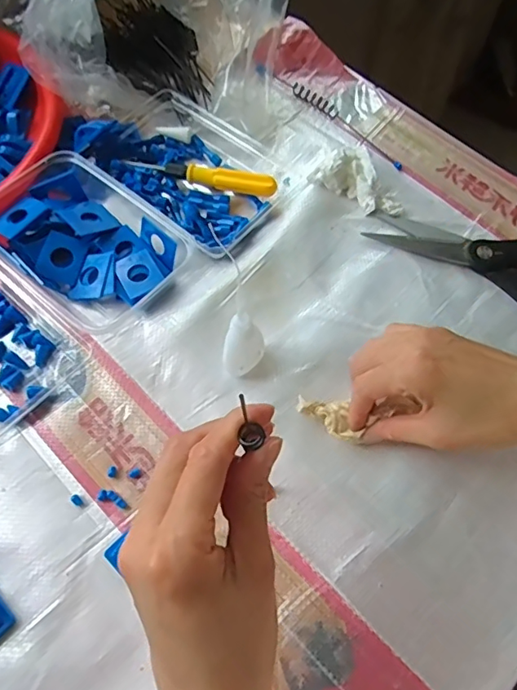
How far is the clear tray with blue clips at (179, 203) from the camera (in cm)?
47.2
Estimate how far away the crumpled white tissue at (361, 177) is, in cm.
47.7
